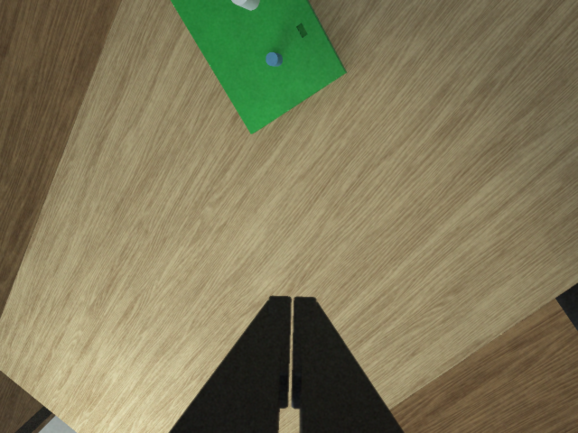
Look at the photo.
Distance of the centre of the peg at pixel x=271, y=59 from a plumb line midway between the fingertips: 0.146 meters
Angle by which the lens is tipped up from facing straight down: 26°
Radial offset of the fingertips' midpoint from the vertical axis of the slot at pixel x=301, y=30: 0.147 meters
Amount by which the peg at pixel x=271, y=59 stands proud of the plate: 0.018 meters
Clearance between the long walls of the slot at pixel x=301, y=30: 0.007 meters
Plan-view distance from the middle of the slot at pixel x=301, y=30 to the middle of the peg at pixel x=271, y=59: 0.042 meters
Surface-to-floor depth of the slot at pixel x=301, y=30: 0.005 meters
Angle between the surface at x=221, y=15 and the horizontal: 0°
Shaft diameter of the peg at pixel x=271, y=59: 0.014 meters
